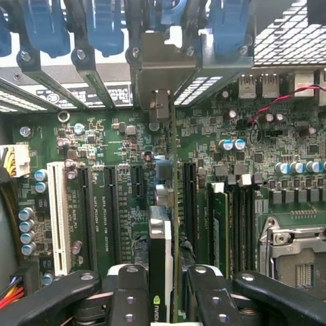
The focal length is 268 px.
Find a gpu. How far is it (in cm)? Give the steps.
Position in the image: (161, 261)
Opposite edges: (149, 263), (172, 263)
Apparent size = 172 - 149 = 23 px
Actual size ~ 1.1 cm
Distance from the camera = focal length * actual size / apparent size = 268 * 1.1 / 23 = 12.8 cm
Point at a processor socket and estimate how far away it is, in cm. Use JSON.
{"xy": [302, 254], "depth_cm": 21.9}
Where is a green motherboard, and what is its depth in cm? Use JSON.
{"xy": [115, 156], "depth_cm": 21.1}
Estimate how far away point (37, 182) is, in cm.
20.7
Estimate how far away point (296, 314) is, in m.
0.080
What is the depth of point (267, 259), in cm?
21.7
